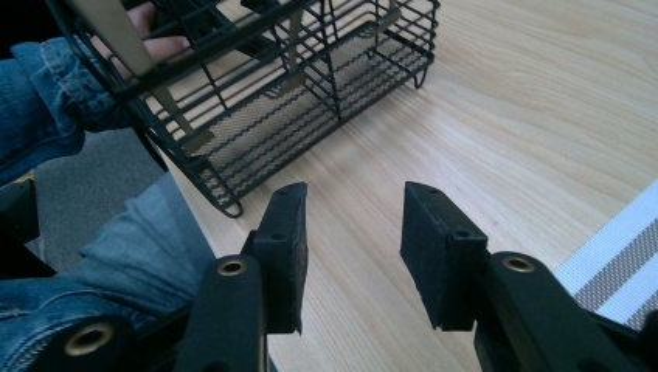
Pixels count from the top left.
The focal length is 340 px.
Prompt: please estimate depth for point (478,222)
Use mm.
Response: 216 mm

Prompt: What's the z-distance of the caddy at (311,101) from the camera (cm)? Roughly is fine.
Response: 30 cm

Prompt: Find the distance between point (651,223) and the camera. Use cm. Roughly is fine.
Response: 20 cm

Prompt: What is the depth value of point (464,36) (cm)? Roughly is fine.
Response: 32 cm

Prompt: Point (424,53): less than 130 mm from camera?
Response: no

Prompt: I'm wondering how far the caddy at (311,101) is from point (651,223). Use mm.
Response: 250 mm

